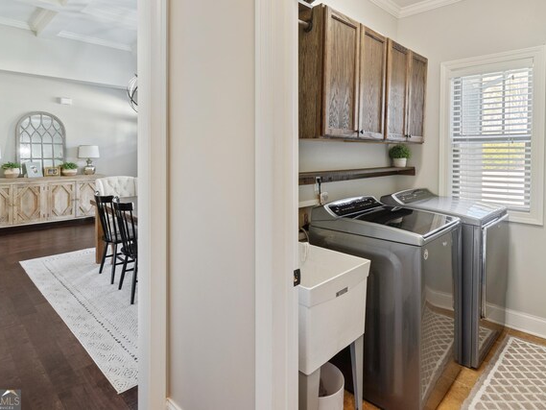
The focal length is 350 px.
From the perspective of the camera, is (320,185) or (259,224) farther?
(320,185)

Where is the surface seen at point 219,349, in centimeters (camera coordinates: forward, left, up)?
(141, 22, -58)

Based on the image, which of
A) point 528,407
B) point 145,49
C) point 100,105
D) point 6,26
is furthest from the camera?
point 100,105

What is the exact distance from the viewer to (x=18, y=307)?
9.80ft

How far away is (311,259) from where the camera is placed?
178 centimetres

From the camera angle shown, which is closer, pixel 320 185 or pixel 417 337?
pixel 417 337

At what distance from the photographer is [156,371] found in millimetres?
1675

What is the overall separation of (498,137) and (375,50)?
130cm

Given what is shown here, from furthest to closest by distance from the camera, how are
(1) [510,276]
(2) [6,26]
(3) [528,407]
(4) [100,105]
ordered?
1. (4) [100,105]
2. (2) [6,26]
3. (1) [510,276]
4. (3) [528,407]

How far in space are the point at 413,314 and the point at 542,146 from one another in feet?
6.12

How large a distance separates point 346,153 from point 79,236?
4700 mm

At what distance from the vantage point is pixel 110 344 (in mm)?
2485

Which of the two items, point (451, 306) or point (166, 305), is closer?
point (166, 305)

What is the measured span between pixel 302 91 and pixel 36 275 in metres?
3.53

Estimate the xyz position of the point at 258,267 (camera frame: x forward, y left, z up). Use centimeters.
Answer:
(120, 5, -21)

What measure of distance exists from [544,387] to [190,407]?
207cm

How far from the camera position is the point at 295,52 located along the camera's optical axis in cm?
115

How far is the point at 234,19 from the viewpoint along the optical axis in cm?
125

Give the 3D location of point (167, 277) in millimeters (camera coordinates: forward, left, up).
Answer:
(1680, 506, -345)

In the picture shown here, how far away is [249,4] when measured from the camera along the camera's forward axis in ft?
3.89

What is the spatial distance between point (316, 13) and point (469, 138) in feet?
5.95

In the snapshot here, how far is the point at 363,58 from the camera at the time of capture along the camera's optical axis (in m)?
2.35

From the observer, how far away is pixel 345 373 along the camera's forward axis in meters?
2.03
